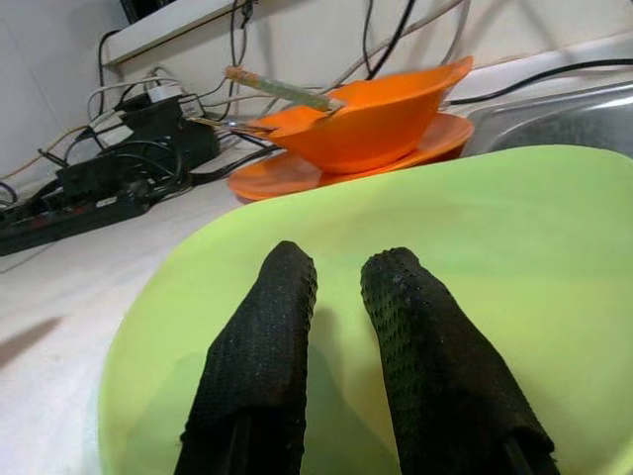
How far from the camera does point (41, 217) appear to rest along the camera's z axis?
48.0cm

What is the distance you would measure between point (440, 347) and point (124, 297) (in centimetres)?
24.2

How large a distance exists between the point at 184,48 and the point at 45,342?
578 millimetres

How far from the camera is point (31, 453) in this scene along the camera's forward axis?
0.153 meters

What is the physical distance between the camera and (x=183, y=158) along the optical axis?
50.6 cm

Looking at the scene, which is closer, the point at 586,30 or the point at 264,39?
the point at 586,30

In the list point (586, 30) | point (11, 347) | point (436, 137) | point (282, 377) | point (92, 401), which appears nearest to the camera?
point (282, 377)

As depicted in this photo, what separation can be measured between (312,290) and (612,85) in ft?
1.345

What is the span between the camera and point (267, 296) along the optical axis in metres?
0.075

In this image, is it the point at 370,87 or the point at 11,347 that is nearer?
the point at 11,347

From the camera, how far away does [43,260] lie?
0.412 meters

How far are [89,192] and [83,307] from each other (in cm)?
23.8

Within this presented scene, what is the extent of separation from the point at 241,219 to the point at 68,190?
0.296 metres

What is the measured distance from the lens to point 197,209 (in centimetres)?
41.0

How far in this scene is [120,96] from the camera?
0.719m

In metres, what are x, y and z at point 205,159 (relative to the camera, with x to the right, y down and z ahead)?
(-0.180, -0.120, 0.645)

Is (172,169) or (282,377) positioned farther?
(172,169)

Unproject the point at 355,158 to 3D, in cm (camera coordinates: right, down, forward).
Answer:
(3.2, -6.0, 31.7)

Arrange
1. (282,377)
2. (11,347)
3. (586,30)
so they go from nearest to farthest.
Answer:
(282,377), (11,347), (586,30)

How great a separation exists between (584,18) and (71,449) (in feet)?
1.811

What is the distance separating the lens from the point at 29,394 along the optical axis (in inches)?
7.52

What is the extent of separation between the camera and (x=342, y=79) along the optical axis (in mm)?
532

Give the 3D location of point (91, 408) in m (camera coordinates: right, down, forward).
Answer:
(-0.094, 0.073, 0.165)
